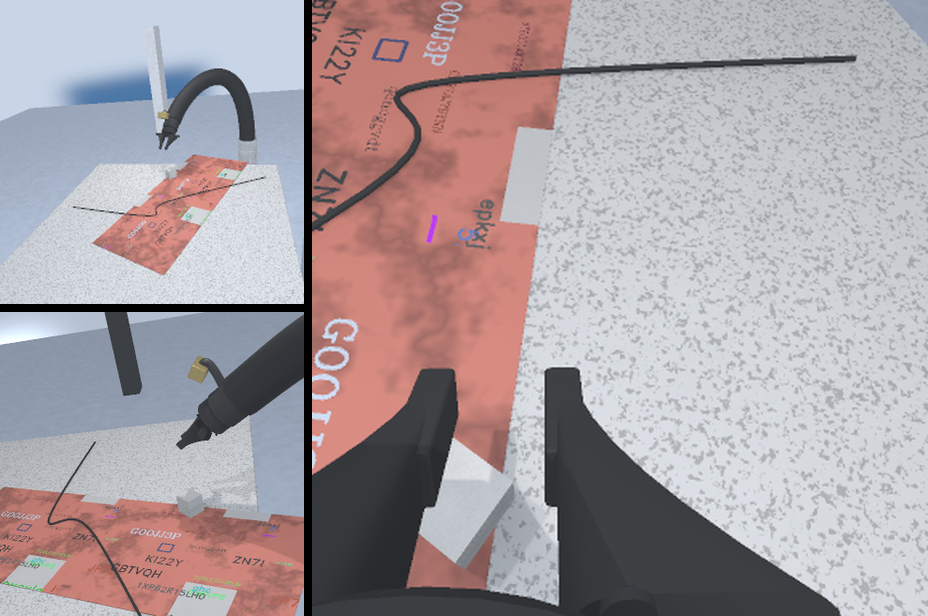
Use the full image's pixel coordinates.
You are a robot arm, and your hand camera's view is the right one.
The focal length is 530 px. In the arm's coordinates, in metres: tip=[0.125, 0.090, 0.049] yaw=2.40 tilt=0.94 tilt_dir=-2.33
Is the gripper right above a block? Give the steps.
Block: pixel (466, 506)
Going straight down, the gripper lands at: (514, 497)
Offset right in the image ≈ -0.016 m
Offset up in the image ≈ -0.009 m
Image right, in the arm's axes = (cos(yaw), sin(yaw)) = (cos(2.40), sin(2.40)) = (-0.737, 0.675)
Image up, in the arm's axes = (-sin(yaw), cos(yaw)) = (-0.675, -0.737)
Move = offset right * image right + offset up * image up = -0.016 * (-0.737, 0.675) + (-0.009) * (-0.675, -0.737) = (0.018, -0.004) m
Target = tip + move = (0.125, 0.090) + (0.018, -0.004) = (0.143, 0.086) m
Distance to move = sqrt(0.018^2 + (-0.004)^2) = 0.018 m
Lined up (within 0.02 m)? 0.018 < 0.02, so yes
